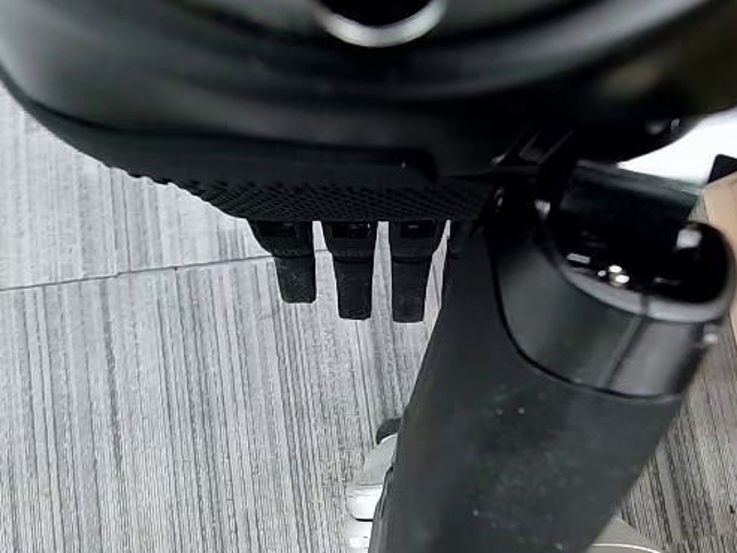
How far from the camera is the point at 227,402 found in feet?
1.978

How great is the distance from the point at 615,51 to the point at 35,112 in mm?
68

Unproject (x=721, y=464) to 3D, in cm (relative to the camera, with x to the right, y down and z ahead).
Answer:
(47.4, 25.2, 57.3)

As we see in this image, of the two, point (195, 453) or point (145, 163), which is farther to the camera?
point (195, 453)

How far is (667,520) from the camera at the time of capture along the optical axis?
0.562m

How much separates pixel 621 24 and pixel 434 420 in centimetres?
5.9

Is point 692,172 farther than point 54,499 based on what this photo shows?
No

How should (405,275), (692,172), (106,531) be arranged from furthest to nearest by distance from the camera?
(106,531) > (405,275) > (692,172)

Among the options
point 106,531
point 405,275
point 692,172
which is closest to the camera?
point 692,172

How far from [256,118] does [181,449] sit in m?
0.633

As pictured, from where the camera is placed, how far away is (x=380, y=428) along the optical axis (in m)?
0.593

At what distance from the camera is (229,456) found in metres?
0.590

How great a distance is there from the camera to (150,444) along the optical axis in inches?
23.38

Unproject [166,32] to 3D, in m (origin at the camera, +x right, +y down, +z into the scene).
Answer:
(-0.020, -0.024, 0.047)

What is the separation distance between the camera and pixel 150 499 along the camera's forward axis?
22.90 inches

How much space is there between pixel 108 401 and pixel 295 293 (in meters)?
0.559

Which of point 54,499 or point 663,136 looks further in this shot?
point 54,499

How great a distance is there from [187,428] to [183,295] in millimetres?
176

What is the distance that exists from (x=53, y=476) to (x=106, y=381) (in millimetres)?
132

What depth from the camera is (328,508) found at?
57.7cm

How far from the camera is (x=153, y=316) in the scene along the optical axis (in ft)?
2.051

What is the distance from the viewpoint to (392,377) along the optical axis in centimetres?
60.5

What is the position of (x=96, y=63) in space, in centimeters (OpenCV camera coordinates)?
(-2.8, -2.2, 5.1)
